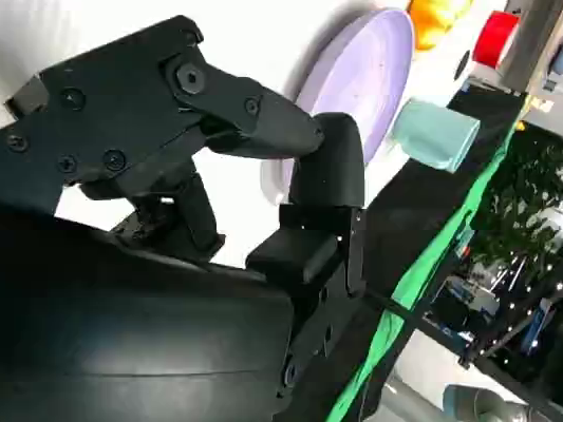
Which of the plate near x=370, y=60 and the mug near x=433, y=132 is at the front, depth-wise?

The plate.

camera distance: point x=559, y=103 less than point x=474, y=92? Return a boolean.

False

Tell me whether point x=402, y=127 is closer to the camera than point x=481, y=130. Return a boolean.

True

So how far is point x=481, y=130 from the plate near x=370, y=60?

31.6 inches.

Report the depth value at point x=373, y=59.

15.0 inches.

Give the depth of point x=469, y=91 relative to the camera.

43.3 inches.

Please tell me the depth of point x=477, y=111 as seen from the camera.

42.1 inches.

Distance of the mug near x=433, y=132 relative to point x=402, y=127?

1.6 inches.

